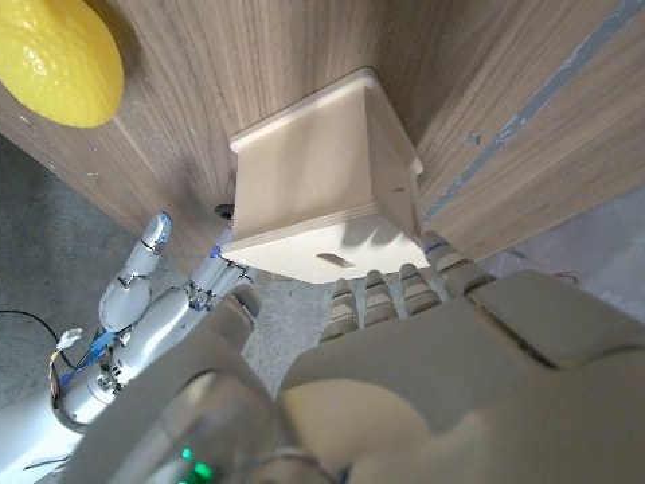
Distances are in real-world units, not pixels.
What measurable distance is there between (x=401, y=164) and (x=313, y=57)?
0.109m

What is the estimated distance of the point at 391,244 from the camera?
221 mm

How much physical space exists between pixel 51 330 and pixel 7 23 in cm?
85.4

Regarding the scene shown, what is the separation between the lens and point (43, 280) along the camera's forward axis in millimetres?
791

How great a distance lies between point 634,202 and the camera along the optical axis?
37.4 cm

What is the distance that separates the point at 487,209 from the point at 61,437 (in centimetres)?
55.4

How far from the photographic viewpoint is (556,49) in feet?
0.655

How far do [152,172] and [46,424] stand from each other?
244 mm

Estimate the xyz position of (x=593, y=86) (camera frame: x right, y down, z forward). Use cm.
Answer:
(21.5, -11.3, 22.8)

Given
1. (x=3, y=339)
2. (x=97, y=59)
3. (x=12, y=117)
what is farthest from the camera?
(x=3, y=339)

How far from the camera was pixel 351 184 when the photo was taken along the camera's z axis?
19.5cm

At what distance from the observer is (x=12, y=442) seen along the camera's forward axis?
292mm

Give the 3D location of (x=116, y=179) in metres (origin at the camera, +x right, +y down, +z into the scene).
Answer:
(-0.231, -0.064, 0.353)

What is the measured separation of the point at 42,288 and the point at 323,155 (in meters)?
0.916

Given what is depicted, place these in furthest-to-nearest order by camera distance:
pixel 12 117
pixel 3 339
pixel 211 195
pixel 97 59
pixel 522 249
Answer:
pixel 3 339, pixel 522 249, pixel 211 195, pixel 12 117, pixel 97 59

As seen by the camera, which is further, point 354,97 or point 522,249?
point 522,249

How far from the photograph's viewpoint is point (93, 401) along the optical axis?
30.5 cm

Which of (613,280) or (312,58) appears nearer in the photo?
(312,58)

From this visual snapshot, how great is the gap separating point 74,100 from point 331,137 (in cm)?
14.8

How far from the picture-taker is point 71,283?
2.605 ft

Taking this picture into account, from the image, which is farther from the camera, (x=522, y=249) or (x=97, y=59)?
(x=522, y=249)

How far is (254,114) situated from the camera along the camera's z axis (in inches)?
10.02

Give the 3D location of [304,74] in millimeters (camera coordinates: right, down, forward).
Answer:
(-12, -110, 219)
